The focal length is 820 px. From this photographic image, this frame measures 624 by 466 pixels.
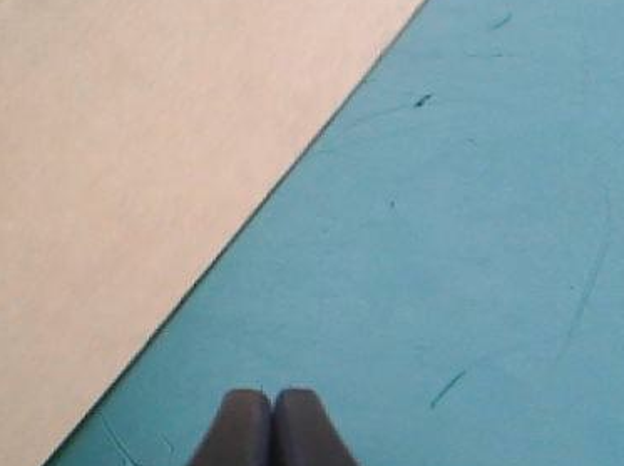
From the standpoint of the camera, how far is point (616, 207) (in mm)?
219

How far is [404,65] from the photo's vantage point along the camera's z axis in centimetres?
23.3

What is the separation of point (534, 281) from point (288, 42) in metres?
0.093

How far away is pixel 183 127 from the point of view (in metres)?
0.225

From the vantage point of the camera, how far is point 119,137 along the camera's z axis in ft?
0.737

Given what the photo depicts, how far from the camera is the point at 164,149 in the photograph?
223 mm

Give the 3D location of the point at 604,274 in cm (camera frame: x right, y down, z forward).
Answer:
(7.3, 1.0, 21.3)

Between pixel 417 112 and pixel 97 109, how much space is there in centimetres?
8.8

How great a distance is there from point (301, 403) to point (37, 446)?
0.112m

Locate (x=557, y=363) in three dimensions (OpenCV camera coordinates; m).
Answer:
(0.059, 0.032, 0.206)

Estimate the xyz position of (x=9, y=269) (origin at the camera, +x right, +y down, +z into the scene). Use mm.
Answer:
(-79, 10, 213)

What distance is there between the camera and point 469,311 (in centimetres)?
21.0

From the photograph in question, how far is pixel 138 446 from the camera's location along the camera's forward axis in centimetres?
20.1

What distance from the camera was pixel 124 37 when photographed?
235 millimetres

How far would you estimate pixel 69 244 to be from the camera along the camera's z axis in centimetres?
21.5

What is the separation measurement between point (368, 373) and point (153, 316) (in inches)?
2.21

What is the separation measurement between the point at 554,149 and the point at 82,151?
0.127 m
